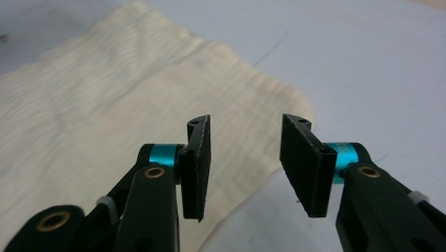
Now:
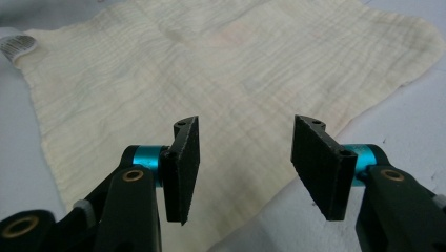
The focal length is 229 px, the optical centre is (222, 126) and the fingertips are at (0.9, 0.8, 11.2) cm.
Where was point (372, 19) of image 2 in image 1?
[257, 87]
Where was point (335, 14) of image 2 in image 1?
[224, 80]
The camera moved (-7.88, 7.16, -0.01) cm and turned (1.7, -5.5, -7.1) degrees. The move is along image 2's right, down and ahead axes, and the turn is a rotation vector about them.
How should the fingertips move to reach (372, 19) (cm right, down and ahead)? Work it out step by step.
In image 1: (257, 87)
Lens distortion: small
Corrected for the turn = (257, 87) rotated by (-1.7, 5.5, 7.1) degrees = (284, 99)
Disparity in x = 284 - 372 = -88 px
Pixels from centre = 284 - 222 = 62 px
Depth = (focal length × move right - pixels from centre × move ahead) / disparity = (229 × (-7.88) - 62 × (-0.01)) / (-88) = (-1804.52 - (-0.62)) / (-88) = -1803.9 / (-88) = 20.5 cm
Right of the camera ≈ 13.7 cm
Down from the camera ≈ -9.7 cm
Offset = (right, down, depth) - fingertips = (13.7, -9.7, 20.5) - (0.9, 0.8, 11.2) = (12.8, -10.5, 9.3) cm
Is that point where the fingertips would close? no
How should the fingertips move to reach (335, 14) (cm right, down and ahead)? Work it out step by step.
In image 1: (224, 80)
Lens distortion: small
Corrected for the turn = (224, 80) rotated by (-1.7, 5.5, 7.1) degrees = (251, 89)
Disparity in x = 251 - 335 = -84 px
Pixels from centre = 251 - 222 = 29 px
Depth = (focal length × move right - pixels from centre × move ahead) / disparity = (229 × (-7.88) - 29 × (-0.01)) / (-84) = (-1804.52 - (-0.29)) / (-84) = -1804.23 / (-84) = 21.5 cm
Right of the camera ≈ 10.8 cm
Down from the camera ≈ -10.6 cm
Offset = (right, down, depth) - fingertips = (10.8, -10.6, 21.5) - (0.9, 0.8, 11.2) = (9.9, -11.4, 10.3) cm
Is that point where the fingertips would close? no
